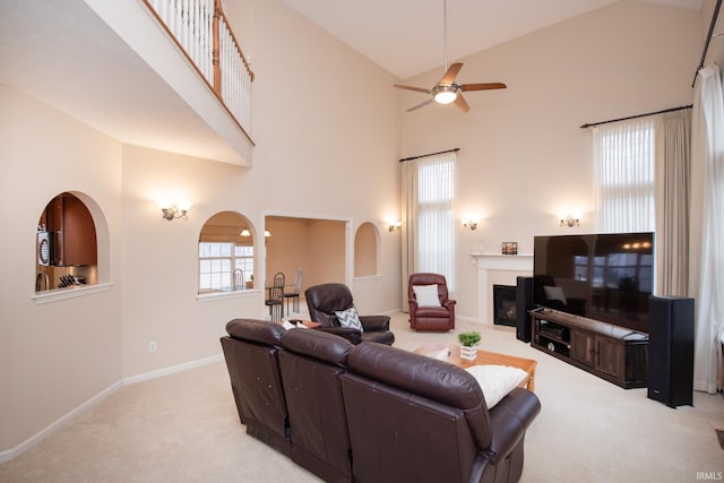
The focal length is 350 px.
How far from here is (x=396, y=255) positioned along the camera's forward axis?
8.03 metres

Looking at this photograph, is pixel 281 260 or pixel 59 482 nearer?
pixel 59 482

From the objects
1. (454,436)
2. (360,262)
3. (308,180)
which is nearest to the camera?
(454,436)

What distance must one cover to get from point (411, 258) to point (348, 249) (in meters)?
1.70

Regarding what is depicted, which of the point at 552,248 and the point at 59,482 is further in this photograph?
the point at 552,248

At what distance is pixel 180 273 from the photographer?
4387mm

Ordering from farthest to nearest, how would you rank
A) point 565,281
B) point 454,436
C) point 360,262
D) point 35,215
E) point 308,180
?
point 360,262 > point 308,180 > point 565,281 > point 35,215 > point 454,436

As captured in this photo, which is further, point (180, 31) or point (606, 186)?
point (606, 186)

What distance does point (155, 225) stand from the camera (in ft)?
13.8

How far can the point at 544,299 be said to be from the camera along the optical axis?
17.0 feet

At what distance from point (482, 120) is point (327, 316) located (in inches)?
196

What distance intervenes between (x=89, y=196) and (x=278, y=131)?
112 inches

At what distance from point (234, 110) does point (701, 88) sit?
5.11 meters

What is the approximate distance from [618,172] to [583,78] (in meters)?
1.73

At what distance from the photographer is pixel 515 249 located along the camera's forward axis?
638 cm

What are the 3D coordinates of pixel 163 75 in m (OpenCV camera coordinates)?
(-1.35, -1.13, 2.36)

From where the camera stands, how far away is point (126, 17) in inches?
75.6

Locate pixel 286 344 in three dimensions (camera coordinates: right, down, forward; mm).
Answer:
(-494, 677, 2273)

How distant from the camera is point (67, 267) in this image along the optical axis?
4.34 metres

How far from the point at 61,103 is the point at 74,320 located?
6.38ft

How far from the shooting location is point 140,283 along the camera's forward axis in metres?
4.10

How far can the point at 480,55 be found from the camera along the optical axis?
696 centimetres

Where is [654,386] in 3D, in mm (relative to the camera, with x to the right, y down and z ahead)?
(2913, 1442, 3445)
